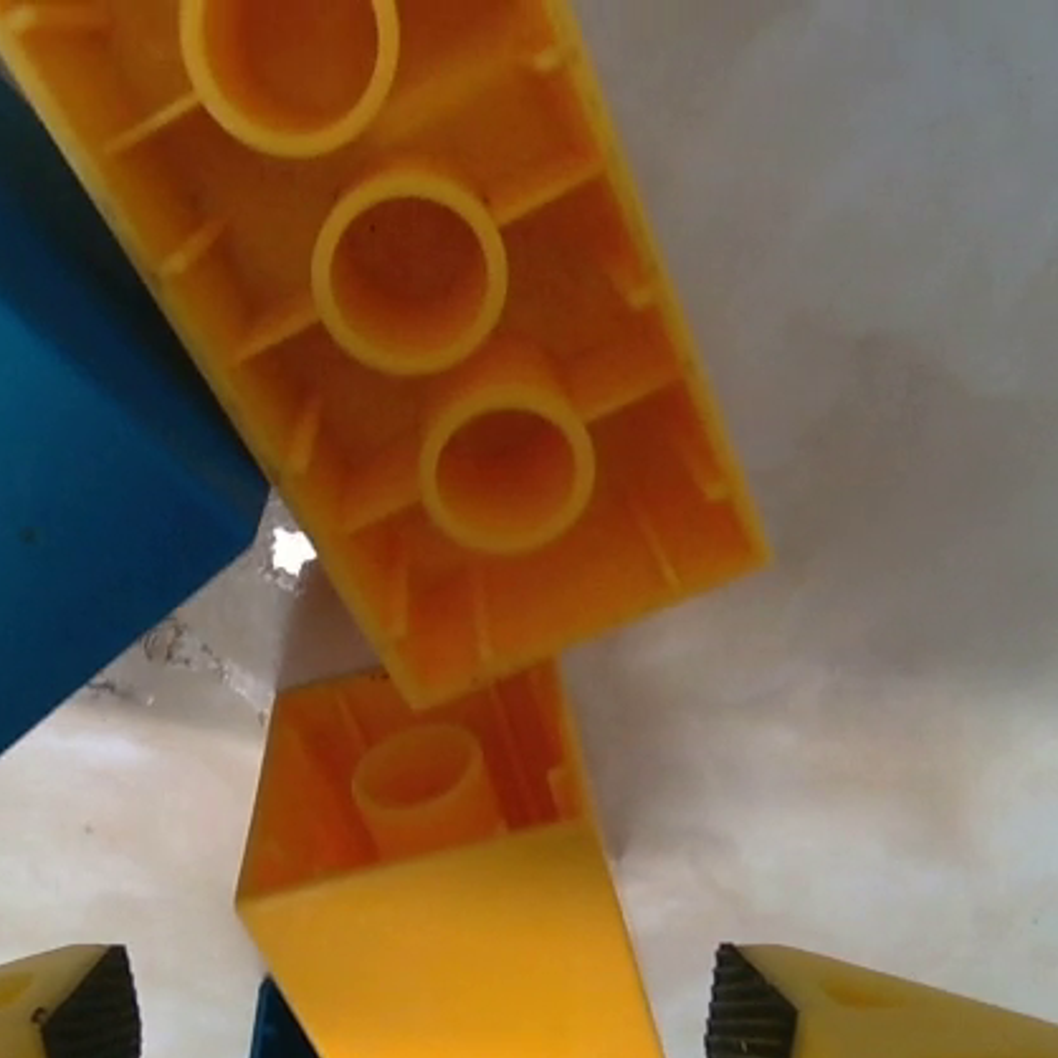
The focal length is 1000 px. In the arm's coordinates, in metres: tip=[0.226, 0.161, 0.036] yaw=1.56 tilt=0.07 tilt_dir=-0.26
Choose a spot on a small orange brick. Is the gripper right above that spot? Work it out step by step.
Small orange brick: at (451, 950)
Spot straight below the gripper: (427, 994)
Offset right in the picture ≈ 0.002 m
Offset up in the picture ≈ 0.008 m
Picture right, in the arm's axes = (cos(yaw), sin(yaw)) = (cos(1.56), sin(1.56)) = (0.011, 1.000)
Picture up, in the arm's axes = (-sin(yaw), cos(yaw)) = (-1.000, 0.011)
Move = offset right × picture right + offset up × picture up = 0.002 × (0.011, 1.000) + 0.008 × (-1.000, 0.011) = (-0.008, 0.002) m
Target = tip + move = (0.226, 0.161) + (-0.008, 0.002) = (0.218, 0.163) m
Distance to move = √((-0.008)² + 0.002²) = 0.008 m
Lined up (within 0.02 m)? 0.008 < 0.02, so yes
